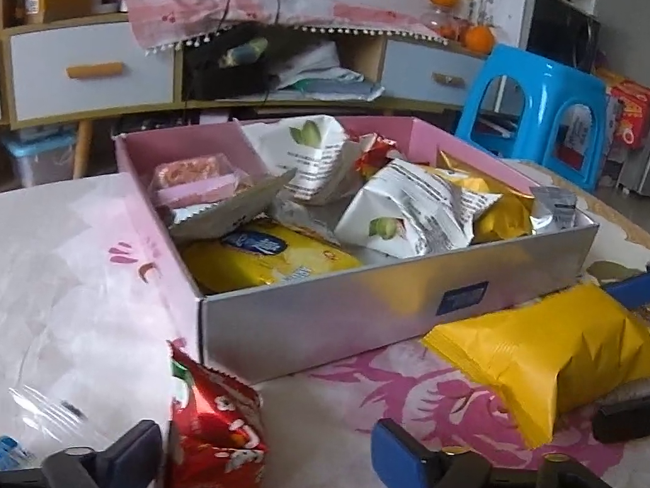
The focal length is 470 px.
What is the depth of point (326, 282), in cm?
16.7
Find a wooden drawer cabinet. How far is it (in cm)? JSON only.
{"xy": [90, 74], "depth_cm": 85.8}
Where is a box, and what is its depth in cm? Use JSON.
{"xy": [320, 319], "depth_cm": 17.9}
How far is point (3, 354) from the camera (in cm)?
18.6
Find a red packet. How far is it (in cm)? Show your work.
Location: (216, 461)
Opposite edges: (166, 445), (266, 452)
Apparent size = √((266 − 166)² + (452 − 445)²) = 100 px
Actual size ≈ 2.8 cm
Depth = focal length × actual size / apparent size = 470 × 2.8 / 100 = 13.2 cm
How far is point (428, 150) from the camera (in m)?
0.364
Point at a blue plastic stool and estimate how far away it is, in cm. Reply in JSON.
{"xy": [537, 99], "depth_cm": 92.7}
